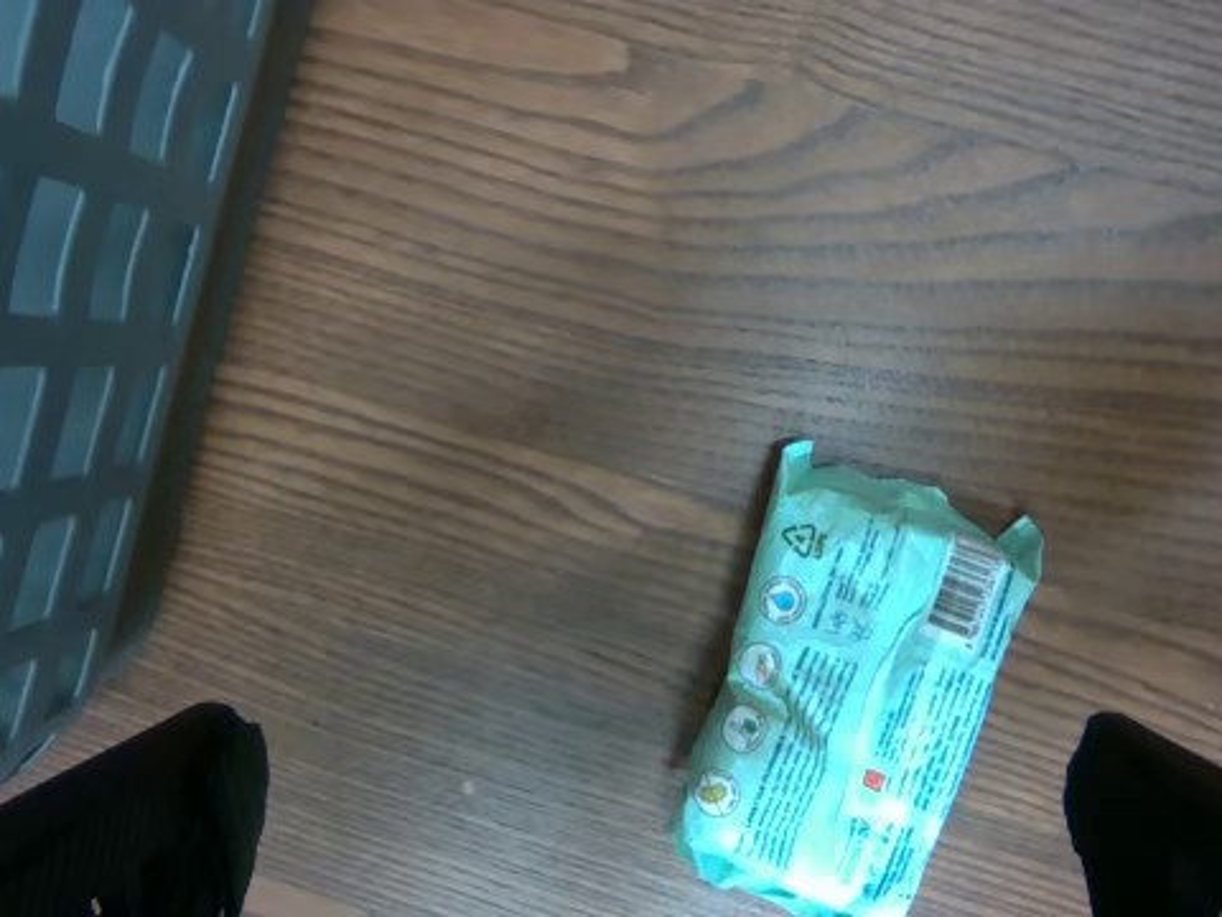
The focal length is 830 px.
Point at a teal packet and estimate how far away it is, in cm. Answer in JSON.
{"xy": [887, 599], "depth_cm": 22.5}
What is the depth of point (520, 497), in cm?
25.4
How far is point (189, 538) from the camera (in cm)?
26.3
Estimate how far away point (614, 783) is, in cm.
26.0
